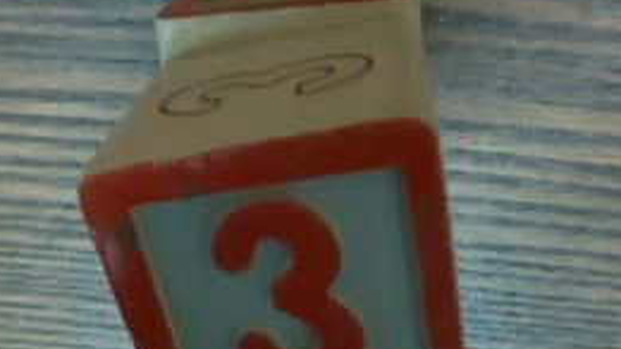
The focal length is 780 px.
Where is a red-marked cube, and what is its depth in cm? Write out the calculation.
Position in the image: (263, 190)
Edge pixels: (86, 221), (442, 181)
Size in pixels = √((442 - 86)² + (221 - 181)²) = 358 px
Physical size ≈ 2.8 cm
Depth = focal length · physical size / size in pixels = 780 · 2.8 / 358 = 6.1 cm
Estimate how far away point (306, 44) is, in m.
0.078
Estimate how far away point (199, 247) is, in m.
0.062
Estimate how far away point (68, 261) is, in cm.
14.1
